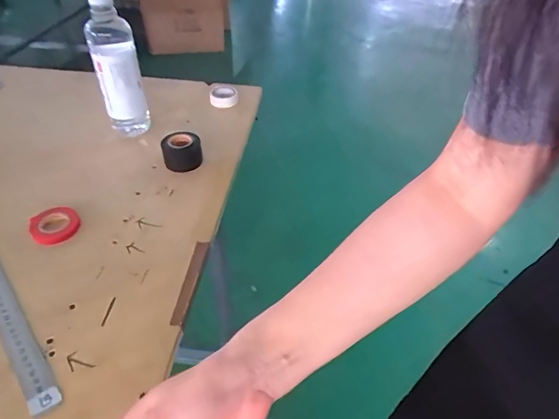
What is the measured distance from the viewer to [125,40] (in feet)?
2.10

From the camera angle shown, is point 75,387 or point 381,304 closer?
point 381,304

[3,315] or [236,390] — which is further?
[3,315]

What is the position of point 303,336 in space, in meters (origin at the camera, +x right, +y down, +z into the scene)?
(0.018, 0.093, 0.305)

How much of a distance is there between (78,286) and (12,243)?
12.3 centimetres

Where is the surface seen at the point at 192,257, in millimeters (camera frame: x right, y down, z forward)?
(-105, 58, 503)

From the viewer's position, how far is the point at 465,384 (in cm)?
52.2

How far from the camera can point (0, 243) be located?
532mm

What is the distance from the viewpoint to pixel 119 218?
56.3 cm

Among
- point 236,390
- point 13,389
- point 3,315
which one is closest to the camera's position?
point 236,390

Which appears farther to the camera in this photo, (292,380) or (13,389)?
(13,389)

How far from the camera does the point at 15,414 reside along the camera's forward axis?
1.238 ft

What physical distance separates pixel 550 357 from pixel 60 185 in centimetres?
67.9

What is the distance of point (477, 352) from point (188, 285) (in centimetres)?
37.2

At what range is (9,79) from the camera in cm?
86.6

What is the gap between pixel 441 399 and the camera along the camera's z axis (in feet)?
1.81

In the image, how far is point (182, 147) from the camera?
24.54 inches

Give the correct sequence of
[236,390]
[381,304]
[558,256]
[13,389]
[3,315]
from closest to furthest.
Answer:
[236,390]
[381,304]
[13,389]
[3,315]
[558,256]

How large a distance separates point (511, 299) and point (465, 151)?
306 mm

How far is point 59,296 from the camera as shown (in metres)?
0.48

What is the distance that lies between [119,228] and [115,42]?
0.978 feet

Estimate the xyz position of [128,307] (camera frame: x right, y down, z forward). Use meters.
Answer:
(-0.166, 0.107, 0.460)

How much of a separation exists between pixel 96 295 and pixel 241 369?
0.865 feet
